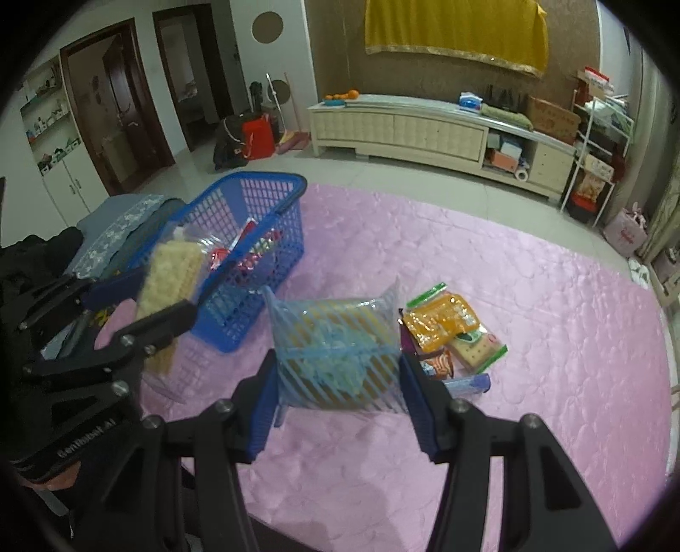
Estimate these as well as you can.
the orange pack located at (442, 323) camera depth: 0.29 meters
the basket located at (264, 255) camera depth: 0.30 meters
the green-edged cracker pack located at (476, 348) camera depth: 0.27 meters
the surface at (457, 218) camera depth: 0.43 meters
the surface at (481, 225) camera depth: 0.42 meters
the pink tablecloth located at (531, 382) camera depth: 0.24 meters
